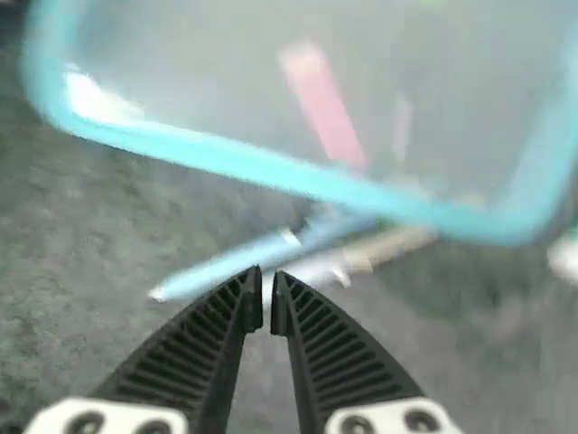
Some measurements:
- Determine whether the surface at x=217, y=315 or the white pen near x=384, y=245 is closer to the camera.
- the surface at x=217, y=315
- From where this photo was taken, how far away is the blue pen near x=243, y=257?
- 7.8 in
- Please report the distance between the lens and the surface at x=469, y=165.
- 7.9 in
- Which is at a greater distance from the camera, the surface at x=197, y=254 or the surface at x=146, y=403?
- the surface at x=197, y=254
